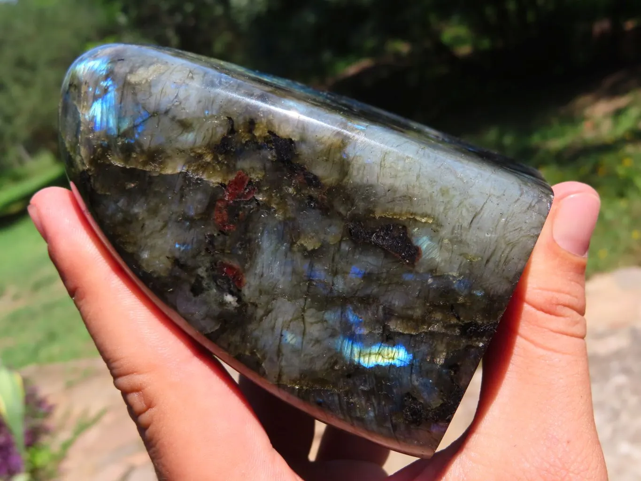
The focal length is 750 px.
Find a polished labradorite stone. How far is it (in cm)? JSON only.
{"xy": [302, 233], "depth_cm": 16.6}
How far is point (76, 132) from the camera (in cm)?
17.7
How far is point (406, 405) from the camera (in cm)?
16.5
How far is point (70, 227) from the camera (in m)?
0.187
